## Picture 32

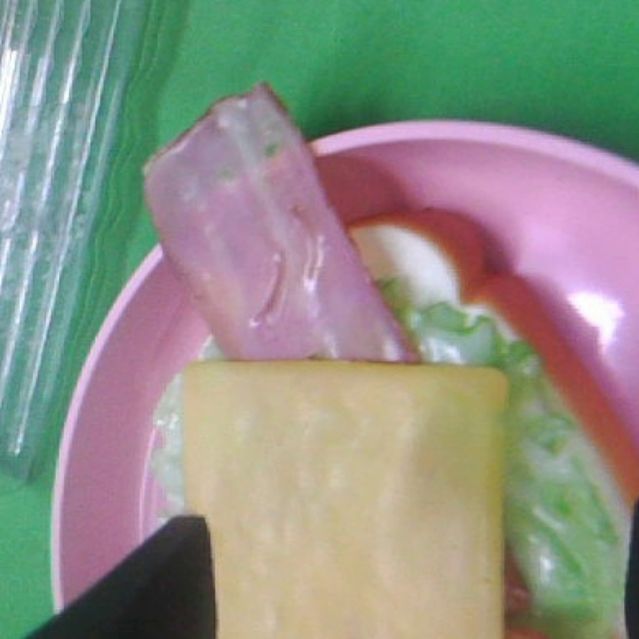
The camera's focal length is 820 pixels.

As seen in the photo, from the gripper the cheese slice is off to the left.
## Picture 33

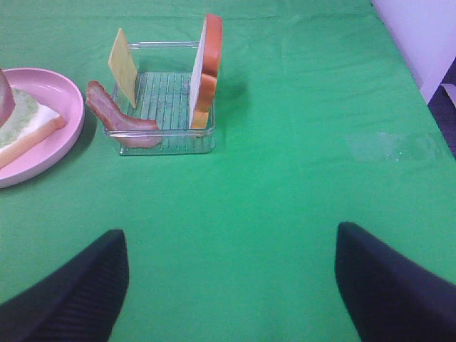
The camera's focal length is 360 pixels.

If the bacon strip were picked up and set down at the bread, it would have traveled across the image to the right.
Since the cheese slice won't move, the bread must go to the left in the image to meet it.
